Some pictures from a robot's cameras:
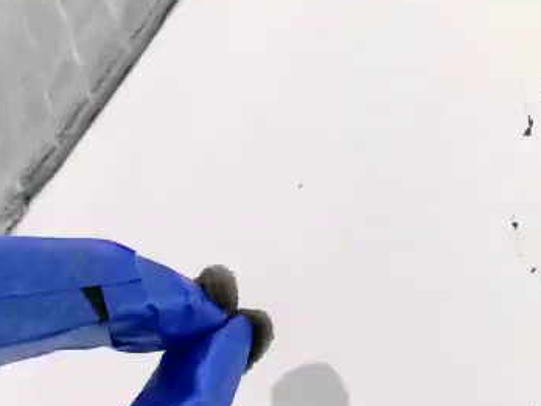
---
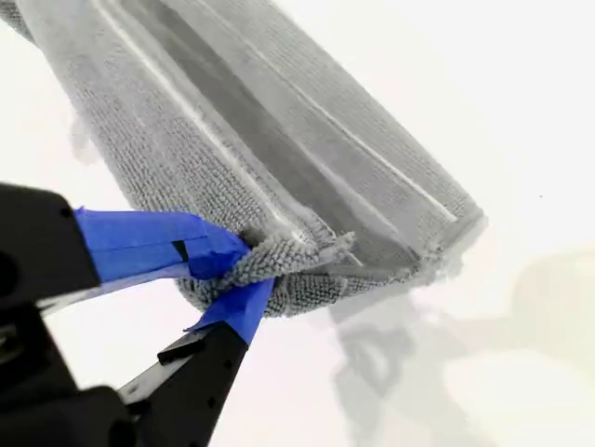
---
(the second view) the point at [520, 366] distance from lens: 0.197 metres
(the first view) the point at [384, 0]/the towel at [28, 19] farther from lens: the towel at [28, 19]
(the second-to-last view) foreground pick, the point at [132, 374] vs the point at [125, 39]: the point at [132, 374]
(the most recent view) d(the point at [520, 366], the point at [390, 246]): 0.084 metres
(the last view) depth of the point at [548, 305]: 0.187 metres
